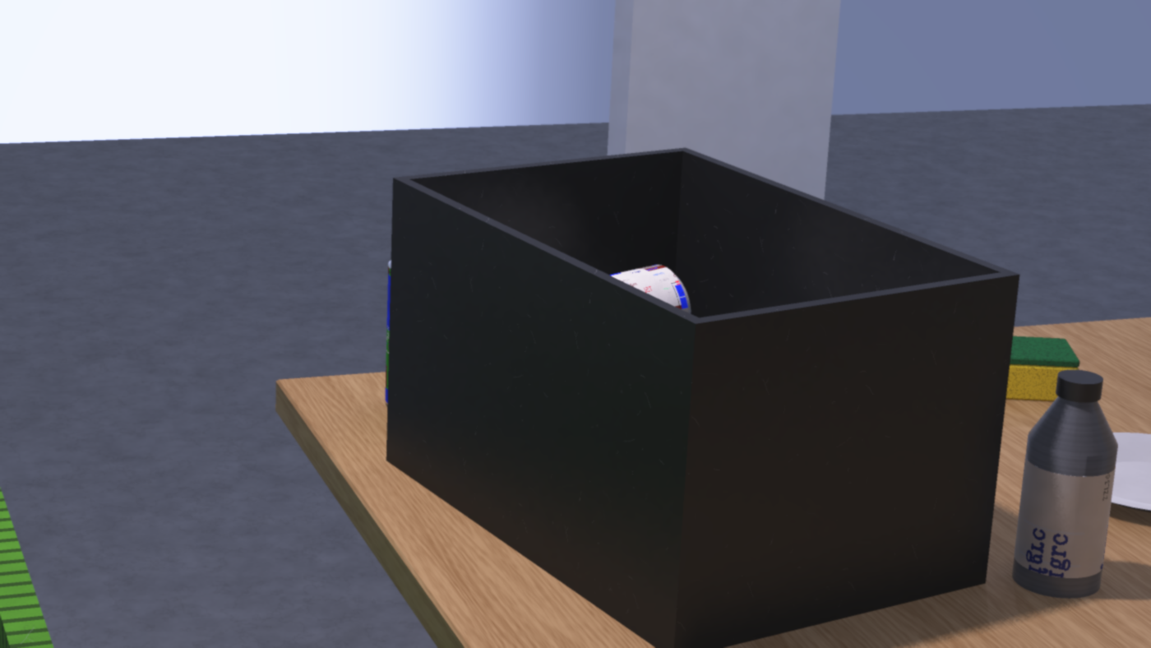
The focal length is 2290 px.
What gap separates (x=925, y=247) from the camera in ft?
5.111

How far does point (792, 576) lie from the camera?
1.460m

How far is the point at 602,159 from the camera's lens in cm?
174.7

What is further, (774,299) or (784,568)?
(774,299)

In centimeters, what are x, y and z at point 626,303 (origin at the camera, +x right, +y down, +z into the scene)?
(3.1, -1.3, 142.0)

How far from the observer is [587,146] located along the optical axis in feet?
20.874

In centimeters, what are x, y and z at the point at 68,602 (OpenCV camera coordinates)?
(-75.0, 41.2, 338.7)

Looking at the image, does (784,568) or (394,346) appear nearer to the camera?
(784,568)

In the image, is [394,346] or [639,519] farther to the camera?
[394,346]

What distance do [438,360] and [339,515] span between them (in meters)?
2.156

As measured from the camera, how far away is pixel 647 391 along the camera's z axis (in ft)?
4.632

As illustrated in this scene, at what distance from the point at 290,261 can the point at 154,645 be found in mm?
1981

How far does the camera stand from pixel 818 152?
3759 mm

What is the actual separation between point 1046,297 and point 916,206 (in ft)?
2.601

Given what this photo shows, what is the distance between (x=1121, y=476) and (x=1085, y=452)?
0.855 ft

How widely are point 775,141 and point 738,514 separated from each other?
235.3 cm

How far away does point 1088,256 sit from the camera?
18.088 ft

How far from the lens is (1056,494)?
1.524 meters

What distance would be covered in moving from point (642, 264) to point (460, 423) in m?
0.250

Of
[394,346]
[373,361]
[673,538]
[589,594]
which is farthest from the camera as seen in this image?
[373,361]

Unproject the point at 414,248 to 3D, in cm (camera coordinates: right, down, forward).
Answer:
(-11.6, -5.4, 164.6)

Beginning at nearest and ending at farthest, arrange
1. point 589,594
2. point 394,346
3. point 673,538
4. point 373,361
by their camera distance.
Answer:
point 673,538 → point 589,594 → point 394,346 → point 373,361

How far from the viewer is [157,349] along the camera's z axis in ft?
14.823
